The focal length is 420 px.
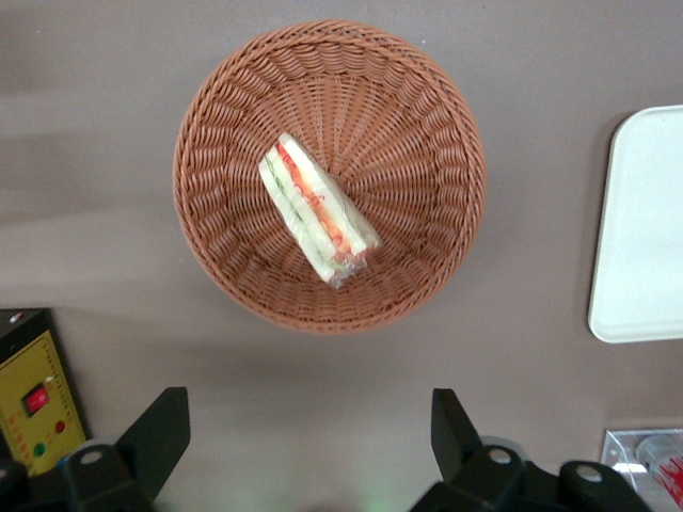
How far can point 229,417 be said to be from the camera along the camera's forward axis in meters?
0.547

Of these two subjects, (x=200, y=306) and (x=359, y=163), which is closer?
(x=359, y=163)

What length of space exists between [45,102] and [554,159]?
1.705 ft

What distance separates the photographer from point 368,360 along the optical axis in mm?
514

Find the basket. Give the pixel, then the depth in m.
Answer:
(427, 127), 0.401 m

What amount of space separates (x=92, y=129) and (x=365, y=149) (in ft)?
0.918

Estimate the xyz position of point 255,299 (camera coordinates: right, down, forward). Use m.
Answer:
(-0.093, 0.039, 0.432)

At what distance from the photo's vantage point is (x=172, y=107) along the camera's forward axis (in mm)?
412

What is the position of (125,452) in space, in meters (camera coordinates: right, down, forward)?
(-0.060, 0.052, 0.112)

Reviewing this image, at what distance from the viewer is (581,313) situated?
48.9 cm

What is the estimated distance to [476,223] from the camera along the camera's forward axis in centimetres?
39.2

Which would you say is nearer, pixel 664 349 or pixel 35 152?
pixel 35 152

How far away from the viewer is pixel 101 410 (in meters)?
0.545

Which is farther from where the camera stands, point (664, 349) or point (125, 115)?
point (664, 349)

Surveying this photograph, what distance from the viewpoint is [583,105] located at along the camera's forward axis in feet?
1.341

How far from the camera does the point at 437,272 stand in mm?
413

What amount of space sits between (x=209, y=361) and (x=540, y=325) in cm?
40.7

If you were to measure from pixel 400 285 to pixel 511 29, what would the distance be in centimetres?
26.7
